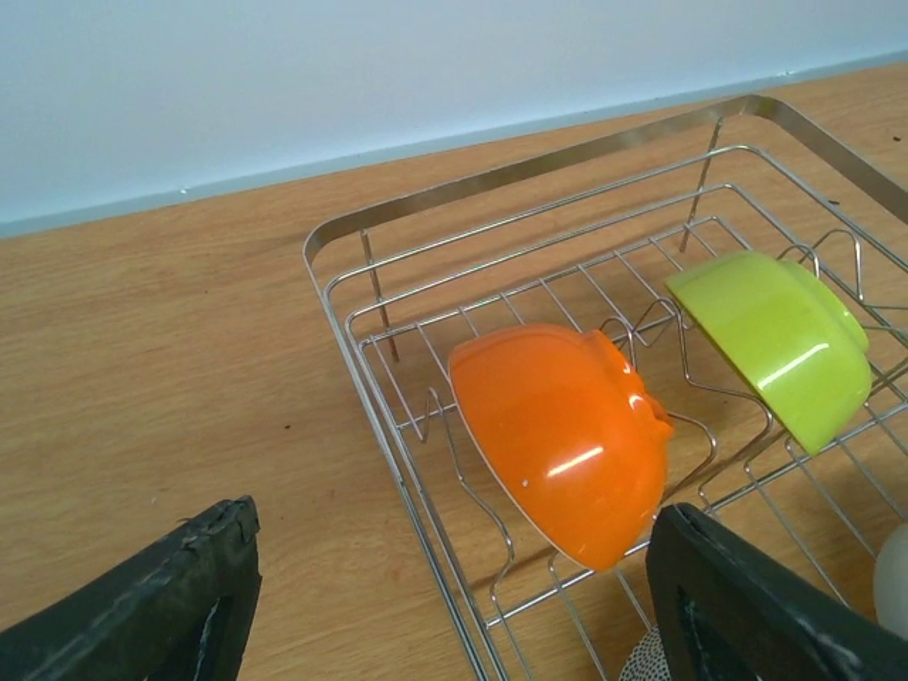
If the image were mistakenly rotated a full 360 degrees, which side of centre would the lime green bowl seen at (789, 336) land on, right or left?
right
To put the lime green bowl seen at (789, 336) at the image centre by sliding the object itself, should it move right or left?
left
